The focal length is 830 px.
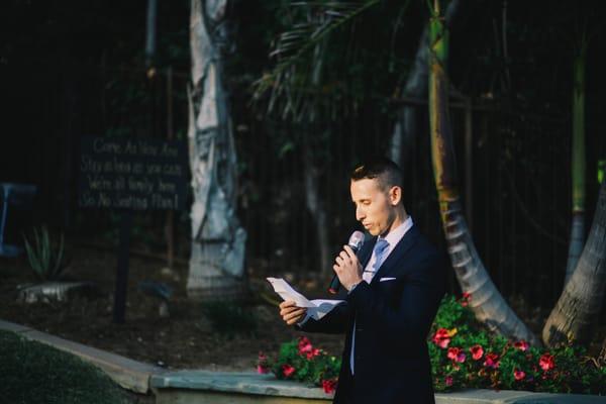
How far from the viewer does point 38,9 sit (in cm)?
1283

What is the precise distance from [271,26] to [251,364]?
684 centimetres

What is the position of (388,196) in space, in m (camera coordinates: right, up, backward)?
(0.36, 0.02, -3.55)

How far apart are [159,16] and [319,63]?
6.54m

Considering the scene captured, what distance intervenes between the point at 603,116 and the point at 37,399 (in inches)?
277

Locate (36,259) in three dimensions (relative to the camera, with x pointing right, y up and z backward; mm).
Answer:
(-2789, -598, -8742)

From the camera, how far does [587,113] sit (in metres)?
9.51

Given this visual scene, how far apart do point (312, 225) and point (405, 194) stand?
2.52 metres

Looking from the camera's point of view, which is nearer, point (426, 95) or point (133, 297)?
point (133, 297)

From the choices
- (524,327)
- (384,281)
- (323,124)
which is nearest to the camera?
(384,281)

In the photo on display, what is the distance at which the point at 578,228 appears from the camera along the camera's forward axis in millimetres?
7121

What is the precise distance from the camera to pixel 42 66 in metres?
10.1

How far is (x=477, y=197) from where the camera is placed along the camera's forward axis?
10.4 meters

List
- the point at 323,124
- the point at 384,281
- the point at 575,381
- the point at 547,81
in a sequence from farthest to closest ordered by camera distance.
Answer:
the point at 323,124 → the point at 547,81 → the point at 575,381 → the point at 384,281

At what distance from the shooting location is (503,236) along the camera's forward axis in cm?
1046

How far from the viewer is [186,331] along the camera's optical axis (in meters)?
7.75

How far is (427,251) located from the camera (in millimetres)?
3473

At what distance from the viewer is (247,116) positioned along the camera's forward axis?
11797mm

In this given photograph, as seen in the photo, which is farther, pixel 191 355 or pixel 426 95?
pixel 426 95

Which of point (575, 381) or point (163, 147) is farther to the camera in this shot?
point (163, 147)

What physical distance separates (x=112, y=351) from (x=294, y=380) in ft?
6.19

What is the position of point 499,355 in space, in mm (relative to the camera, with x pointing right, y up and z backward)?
(1302, -1015, -5531)

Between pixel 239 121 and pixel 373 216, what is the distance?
861 cm
